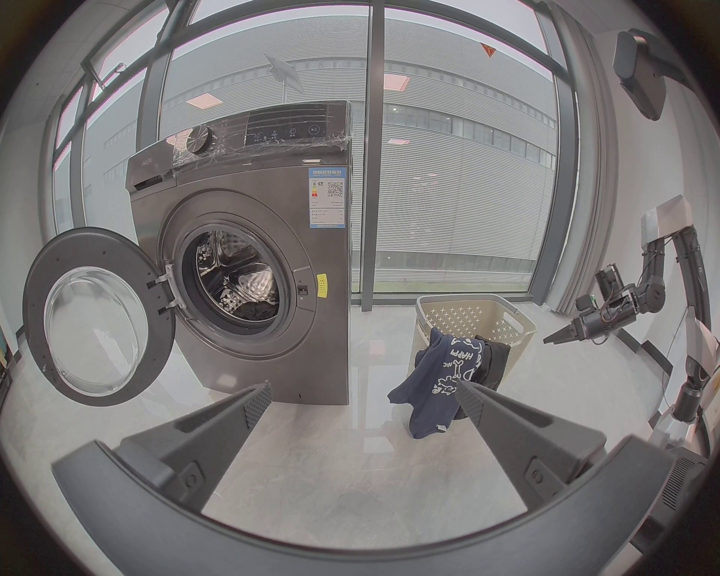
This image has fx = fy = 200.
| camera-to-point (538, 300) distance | 128 cm |
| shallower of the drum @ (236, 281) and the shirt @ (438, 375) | the shirt |
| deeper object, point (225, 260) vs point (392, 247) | point (392, 247) |
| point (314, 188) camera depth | 32 cm |
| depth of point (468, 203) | 108 cm |
